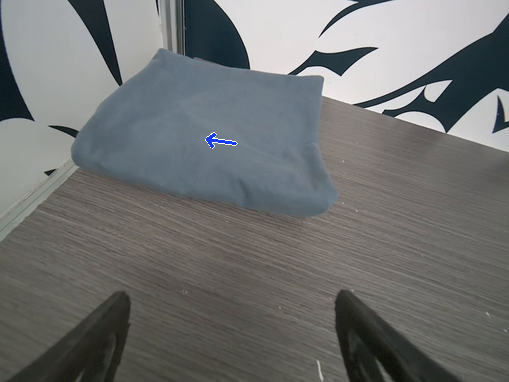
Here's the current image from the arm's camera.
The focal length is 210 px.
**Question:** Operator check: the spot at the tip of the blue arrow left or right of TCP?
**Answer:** left

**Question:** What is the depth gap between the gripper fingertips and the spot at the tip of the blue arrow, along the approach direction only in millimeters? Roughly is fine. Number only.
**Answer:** 154

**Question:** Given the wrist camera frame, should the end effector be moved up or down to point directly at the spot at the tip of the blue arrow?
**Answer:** up

